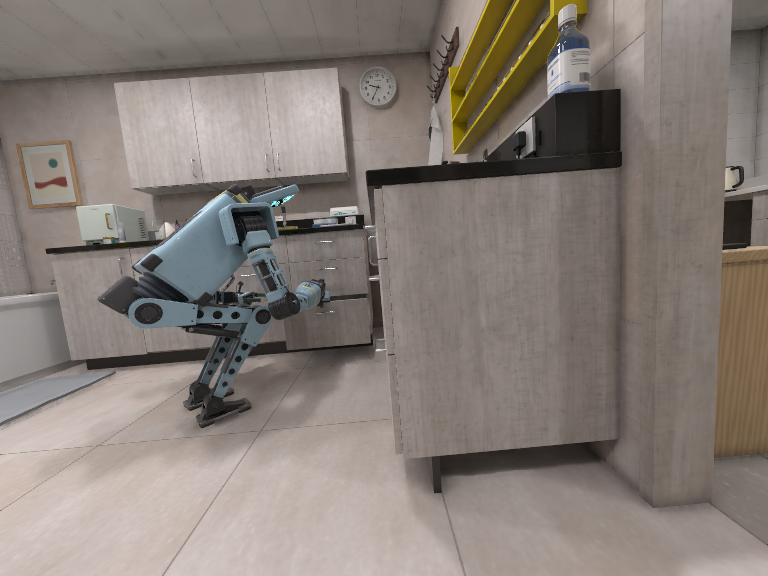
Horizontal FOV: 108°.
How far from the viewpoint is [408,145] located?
2371mm

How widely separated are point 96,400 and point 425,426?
176.2cm

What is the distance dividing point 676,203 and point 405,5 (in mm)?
2199

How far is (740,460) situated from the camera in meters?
0.736

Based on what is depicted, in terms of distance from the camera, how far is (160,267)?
3.214 ft

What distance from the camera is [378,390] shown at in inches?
51.06

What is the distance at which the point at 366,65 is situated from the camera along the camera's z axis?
2301mm

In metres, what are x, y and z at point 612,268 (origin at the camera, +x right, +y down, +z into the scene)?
(0.542, -0.046, 0.665)

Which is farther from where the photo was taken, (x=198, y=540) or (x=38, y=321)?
(x=38, y=321)

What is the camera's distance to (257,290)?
1.843 metres

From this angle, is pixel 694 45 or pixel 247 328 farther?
pixel 247 328

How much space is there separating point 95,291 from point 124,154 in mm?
1266

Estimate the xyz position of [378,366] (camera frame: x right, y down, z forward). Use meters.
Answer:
(-0.031, 0.445, 1.589)

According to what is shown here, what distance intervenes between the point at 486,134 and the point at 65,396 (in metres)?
2.585

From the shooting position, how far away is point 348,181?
238.8 centimetres

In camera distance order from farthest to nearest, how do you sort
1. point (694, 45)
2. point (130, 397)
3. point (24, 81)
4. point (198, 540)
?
point (24, 81), point (130, 397), point (198, 540), point (694, 45)

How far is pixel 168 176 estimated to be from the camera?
2.137m

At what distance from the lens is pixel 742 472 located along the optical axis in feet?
2.293

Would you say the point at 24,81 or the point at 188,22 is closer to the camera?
the point at 188,22

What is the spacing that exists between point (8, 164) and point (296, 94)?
247.9 cm

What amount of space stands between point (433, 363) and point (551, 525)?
416 millimetres

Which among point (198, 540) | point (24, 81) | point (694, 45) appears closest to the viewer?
point (694, 45)

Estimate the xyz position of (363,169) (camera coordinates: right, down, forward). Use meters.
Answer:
(-0.174, -1.007, 2.381)
